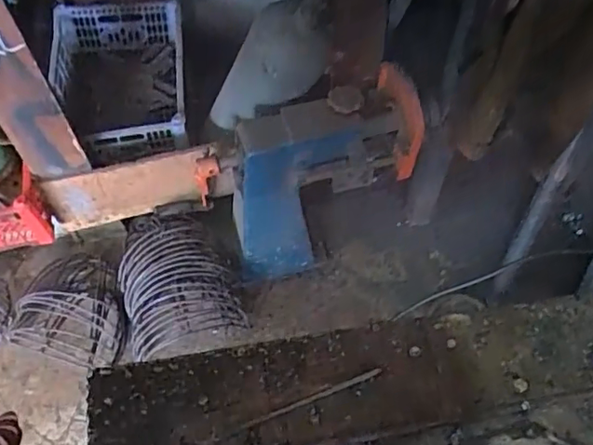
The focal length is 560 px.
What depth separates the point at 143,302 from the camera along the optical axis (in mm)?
1225

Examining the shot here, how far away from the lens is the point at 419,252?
1409mm

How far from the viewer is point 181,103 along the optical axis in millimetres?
1554

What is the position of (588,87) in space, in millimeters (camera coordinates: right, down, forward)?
(417, -192, 822)

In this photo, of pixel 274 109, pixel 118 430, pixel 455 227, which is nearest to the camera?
pixel 118 430

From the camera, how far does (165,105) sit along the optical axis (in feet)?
5.05

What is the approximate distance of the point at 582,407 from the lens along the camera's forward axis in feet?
1.08

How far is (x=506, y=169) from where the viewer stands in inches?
53.56

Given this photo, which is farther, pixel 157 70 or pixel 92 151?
pixel 157 70

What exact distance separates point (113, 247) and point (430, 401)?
4.177 feet

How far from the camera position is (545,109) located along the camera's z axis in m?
0.86

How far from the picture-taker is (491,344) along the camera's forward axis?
34.8 centimetres

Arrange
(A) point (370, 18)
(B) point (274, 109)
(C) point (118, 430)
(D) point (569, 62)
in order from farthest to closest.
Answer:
(B) point (274, 109)
(A) point (370, 18)
(D) point (569, 62)
(C) point (118, 430)

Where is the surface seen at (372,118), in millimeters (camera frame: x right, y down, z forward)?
(160, -218, 1198)

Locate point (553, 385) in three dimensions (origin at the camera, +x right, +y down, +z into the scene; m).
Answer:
(0.153, 0.098, 0.337)

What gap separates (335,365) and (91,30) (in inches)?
55.48

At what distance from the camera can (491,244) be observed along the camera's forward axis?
1.37 metres

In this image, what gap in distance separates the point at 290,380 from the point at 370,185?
117.4 centimetres

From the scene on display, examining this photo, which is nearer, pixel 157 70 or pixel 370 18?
pixel 370 18

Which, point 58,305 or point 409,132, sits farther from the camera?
point 58,305

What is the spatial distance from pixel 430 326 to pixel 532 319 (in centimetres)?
6.6

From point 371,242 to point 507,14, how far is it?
0.80 metres

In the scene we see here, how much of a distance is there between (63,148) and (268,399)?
97.7 centimetres
